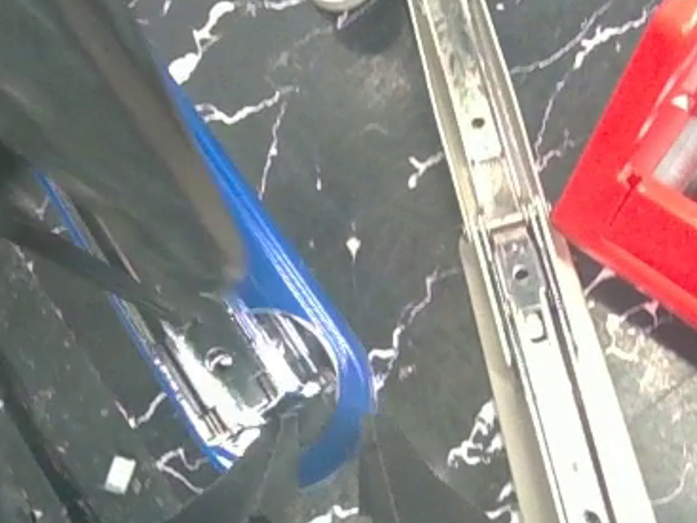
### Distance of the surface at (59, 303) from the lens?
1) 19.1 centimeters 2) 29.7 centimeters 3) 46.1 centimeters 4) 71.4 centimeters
2)

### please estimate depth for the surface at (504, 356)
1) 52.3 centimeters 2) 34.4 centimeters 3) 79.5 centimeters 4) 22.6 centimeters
4)

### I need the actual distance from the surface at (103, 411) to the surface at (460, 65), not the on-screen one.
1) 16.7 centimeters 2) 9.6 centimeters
1)

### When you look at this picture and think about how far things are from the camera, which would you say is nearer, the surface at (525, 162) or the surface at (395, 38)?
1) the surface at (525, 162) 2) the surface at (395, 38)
1)

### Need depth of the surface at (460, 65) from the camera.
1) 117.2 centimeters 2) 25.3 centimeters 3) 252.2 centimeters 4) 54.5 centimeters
2)

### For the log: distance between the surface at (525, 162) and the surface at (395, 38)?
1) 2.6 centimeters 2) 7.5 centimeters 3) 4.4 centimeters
2)

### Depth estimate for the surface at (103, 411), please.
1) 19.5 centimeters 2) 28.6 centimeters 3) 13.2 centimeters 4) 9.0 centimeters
2)

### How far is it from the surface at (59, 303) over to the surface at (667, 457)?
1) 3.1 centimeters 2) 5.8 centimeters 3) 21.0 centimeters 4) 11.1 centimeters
3)

